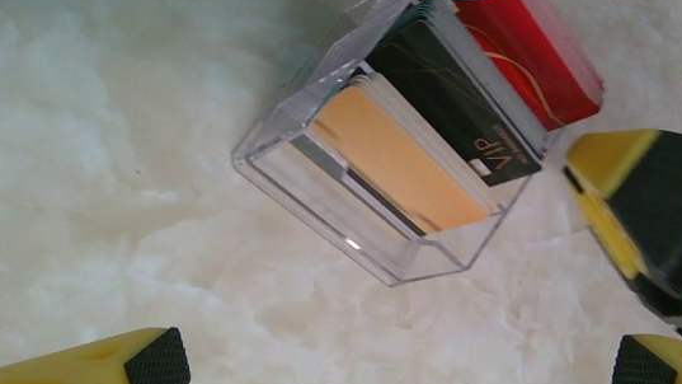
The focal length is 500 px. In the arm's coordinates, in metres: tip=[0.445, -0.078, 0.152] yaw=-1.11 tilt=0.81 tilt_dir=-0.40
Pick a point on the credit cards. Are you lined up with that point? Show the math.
Credit cards: at (423, 137)
Where the gripper would land if lowered vertically: (191, 266)
Gap right in the image ≈ 0.069 m
Gap up in the image ≈ 0.052 m
Image right, in the arm's axes = (cos(yaw), sin(yaw)) = (cos(-1.11), sin(-1.11)) = (0.445, -0.896)
Image up, in the arm's axes = (-sin(yaw), cos(yaw)) = (0.896, 0.445)
Move = gap right × image right + gap up × image up = 0.069 × (0.445, -0.896) + 0.052 × (0.896, 0.445) = (0.077, -0.039) m
Goal = tip + move = (0.445, -0.078) + (0.077, -0.039) = (0.522, -0.117) m
Length of the move = √(0.077² + (-0.039)²) = 0.086 m
Lined up (within 0.02 m)? 0.086 ≥ 0.02, so no
